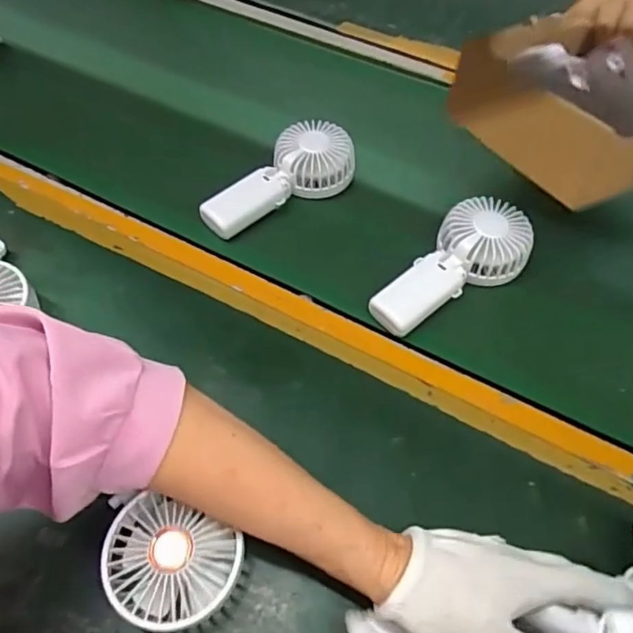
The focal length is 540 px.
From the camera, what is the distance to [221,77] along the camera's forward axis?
33.34 inches

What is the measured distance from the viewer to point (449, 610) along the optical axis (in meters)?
0.299

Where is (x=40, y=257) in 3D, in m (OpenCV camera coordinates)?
(-0.269, -0.057, 0.527)

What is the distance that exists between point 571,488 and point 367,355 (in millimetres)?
189

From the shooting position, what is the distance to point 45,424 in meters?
0.277

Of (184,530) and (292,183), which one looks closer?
(184,530)

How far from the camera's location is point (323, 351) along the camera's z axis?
477 mm

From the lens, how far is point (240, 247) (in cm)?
54.6

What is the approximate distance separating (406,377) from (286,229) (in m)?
0.206

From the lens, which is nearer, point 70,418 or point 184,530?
point 70,418

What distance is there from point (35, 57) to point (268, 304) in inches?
20.20

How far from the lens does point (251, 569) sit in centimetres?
38.0

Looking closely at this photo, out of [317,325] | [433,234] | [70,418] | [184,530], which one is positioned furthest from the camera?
[433,234]

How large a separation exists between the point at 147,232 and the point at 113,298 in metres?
0.081

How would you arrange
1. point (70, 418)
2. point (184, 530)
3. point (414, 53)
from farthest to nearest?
1. point (414, 53)
2. point (184, 530)
3. point (70, 418)

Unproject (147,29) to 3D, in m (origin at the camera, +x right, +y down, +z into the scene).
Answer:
(-0.269, -0.457, 0.862)

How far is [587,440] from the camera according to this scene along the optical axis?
43.7 cm

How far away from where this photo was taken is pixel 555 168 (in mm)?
434

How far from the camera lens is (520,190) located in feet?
1.870

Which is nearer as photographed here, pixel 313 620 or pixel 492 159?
pixel 313 620

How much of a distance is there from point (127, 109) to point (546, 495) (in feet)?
2.110

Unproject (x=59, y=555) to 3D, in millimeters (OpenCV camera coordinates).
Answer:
(-189, 175, 398)

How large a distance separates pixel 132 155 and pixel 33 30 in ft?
0.884
